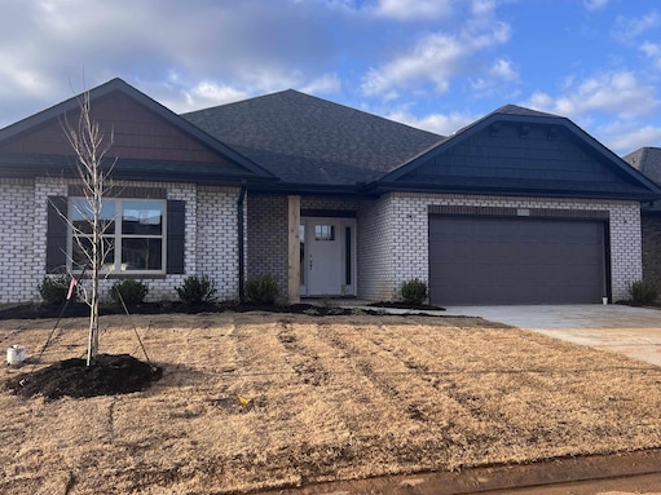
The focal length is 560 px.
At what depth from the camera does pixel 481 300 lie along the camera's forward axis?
570 inches

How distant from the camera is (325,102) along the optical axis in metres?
20.5

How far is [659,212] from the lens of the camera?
18719 millimetres

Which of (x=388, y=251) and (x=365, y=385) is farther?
(x=388, y=251)

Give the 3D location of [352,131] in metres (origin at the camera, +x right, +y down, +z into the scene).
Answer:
(0.74, -3.85, 18.47)

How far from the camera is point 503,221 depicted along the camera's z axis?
14702mm

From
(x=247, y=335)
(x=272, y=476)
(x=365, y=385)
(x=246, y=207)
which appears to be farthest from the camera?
(x=246, y=207)

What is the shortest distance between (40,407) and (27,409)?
102 millimetres

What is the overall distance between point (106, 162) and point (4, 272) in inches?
124

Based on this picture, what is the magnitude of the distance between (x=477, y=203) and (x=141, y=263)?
330 inches

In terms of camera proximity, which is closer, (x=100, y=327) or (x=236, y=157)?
(x=100, y=327)

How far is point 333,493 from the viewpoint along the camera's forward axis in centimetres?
367

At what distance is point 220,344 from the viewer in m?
7.66

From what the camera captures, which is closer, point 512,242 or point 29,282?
point 29,282

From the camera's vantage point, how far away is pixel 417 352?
293 inches

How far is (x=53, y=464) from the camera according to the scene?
404 centimetres

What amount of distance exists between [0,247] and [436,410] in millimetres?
10753

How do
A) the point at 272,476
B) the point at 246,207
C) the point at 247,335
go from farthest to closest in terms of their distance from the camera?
the point at 246,207
the point at 247,335
the point at 272,476

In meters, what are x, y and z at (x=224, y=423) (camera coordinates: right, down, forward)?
(-0.89, 1.49, 4.79)

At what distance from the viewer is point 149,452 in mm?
4227

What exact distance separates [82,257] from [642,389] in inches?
426

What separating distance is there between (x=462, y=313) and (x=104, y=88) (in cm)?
913

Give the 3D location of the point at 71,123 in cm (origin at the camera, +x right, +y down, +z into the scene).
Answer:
(-558, -269, 1233)
